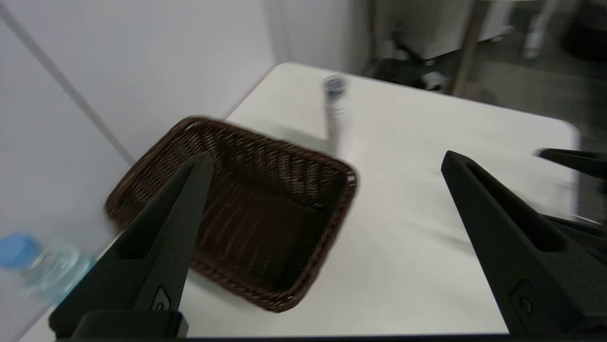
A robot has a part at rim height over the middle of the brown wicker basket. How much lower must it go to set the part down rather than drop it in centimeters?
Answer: 10
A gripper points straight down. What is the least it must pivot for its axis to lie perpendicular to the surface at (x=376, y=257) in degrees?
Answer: 0
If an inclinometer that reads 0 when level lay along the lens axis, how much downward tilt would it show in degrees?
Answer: 50
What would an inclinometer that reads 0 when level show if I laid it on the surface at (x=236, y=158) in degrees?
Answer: 78
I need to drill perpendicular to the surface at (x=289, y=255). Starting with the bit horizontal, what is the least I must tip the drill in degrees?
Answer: 89
